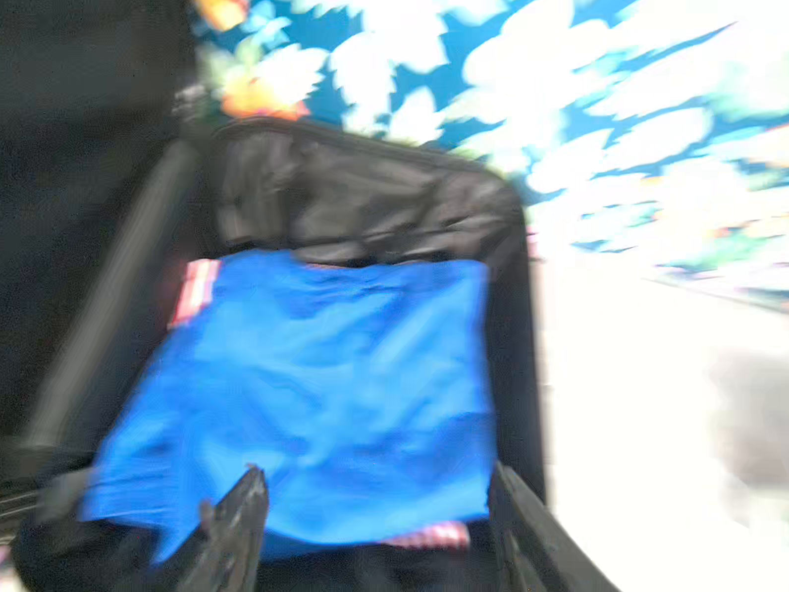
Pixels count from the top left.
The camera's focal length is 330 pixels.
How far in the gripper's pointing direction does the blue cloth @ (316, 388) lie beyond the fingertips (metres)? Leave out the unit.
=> 0.161
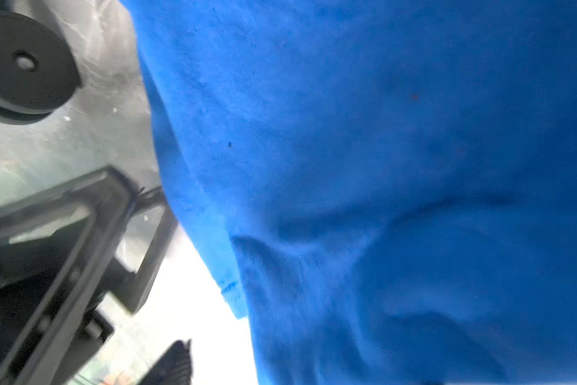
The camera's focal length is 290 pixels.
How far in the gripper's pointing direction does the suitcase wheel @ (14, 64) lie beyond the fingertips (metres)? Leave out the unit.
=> 0.134
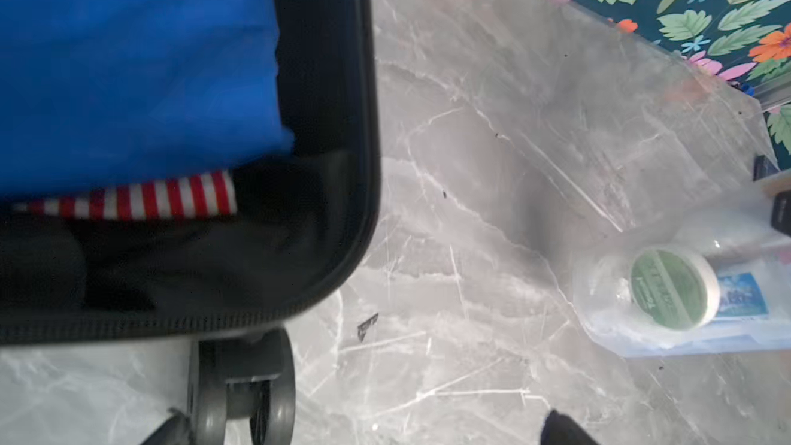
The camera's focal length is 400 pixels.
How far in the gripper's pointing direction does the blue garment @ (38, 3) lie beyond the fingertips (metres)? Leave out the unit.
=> 0.123
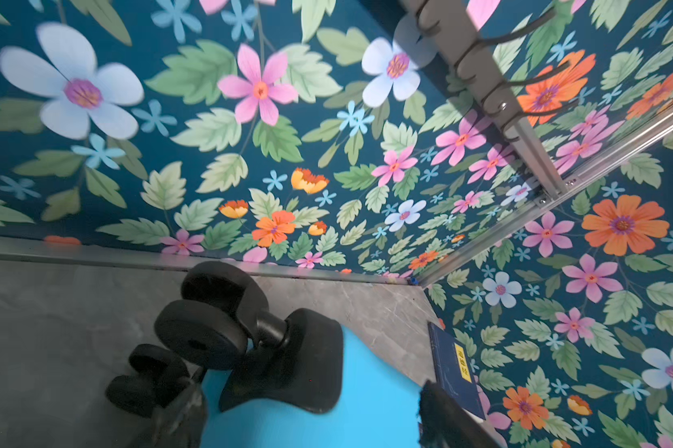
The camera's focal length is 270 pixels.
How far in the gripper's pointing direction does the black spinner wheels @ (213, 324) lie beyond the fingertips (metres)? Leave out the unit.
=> 0.060
